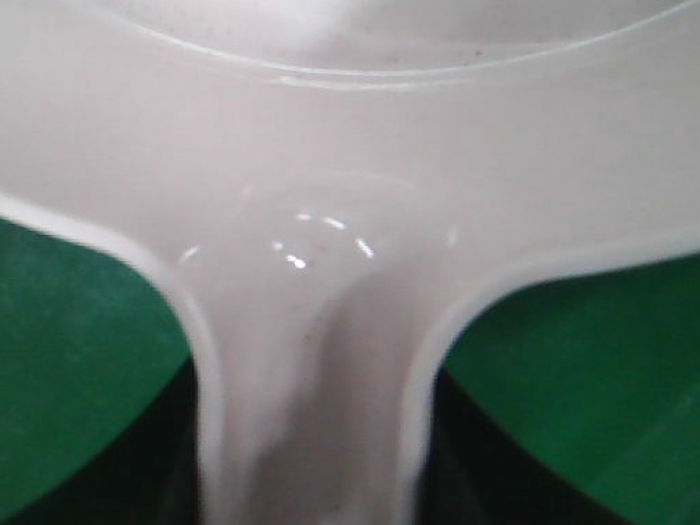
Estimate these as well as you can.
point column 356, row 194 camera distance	112 mm.
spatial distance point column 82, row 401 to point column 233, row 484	107 mm.
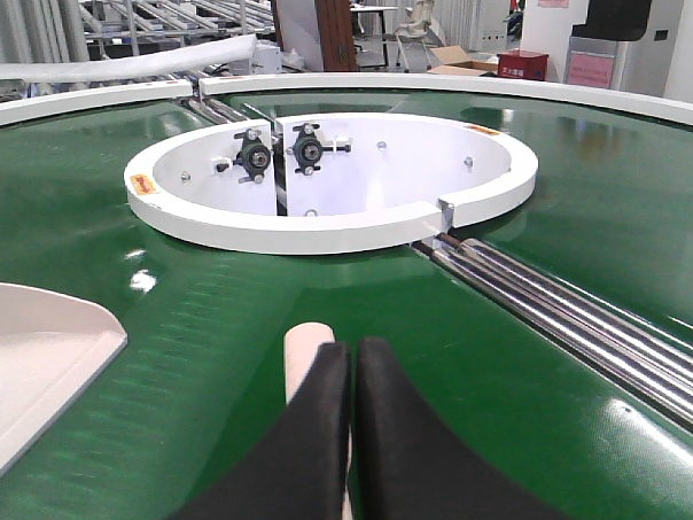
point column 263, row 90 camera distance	1628 mm.
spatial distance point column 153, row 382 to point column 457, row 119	1044 mm.
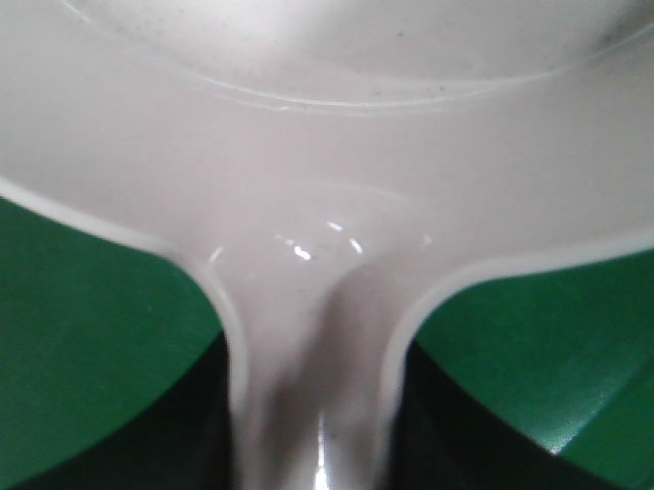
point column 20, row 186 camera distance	100 mm.
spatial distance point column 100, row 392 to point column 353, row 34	176 mm.
